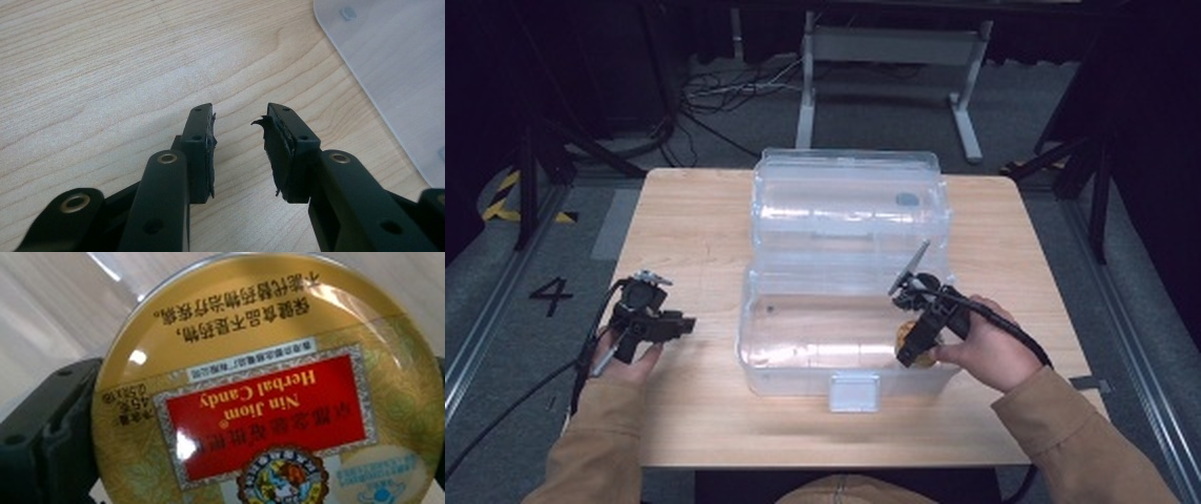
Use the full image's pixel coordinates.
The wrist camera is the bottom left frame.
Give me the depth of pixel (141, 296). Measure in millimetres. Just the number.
160
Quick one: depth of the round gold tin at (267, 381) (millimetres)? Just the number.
76
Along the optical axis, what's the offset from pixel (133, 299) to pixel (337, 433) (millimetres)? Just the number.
-82
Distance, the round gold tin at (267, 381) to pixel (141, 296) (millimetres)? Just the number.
98
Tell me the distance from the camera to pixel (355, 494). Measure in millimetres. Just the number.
81
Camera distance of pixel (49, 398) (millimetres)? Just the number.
79
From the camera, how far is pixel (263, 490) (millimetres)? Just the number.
80
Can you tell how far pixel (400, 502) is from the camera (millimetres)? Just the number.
82
